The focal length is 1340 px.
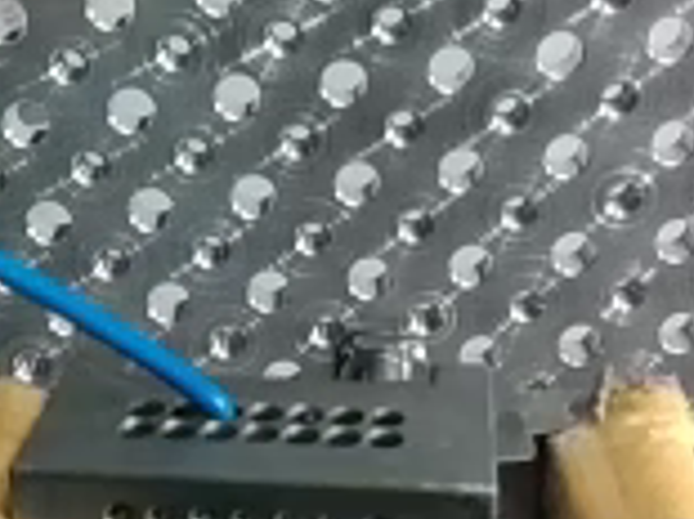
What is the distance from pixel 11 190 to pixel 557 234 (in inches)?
4.25

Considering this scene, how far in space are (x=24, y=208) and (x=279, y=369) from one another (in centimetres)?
6.2

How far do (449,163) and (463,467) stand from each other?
15.3cm

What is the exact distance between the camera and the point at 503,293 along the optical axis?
0.896ft

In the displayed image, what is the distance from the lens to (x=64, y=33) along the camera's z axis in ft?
0.817

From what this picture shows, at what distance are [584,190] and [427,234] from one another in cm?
3.2

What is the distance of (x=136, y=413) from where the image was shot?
11.9cm

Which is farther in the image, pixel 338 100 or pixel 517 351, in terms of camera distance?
pixel 517 351

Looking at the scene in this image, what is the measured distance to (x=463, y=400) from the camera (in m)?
0.123

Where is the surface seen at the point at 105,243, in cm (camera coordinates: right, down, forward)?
(-4.8, -0.3, 26.5)

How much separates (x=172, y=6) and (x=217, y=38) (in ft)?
0.033

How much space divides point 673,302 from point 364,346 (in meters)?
0.065

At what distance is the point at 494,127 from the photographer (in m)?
0.261

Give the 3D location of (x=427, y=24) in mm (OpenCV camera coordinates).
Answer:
(15, -44, 252)

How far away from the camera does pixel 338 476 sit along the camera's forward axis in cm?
11.2

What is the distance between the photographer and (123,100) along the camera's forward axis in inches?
10.06

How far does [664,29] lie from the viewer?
256 mm

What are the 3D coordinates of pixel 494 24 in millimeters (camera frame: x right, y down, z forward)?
(28, -44, 253)

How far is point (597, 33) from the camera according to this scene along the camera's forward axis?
0.836 ft
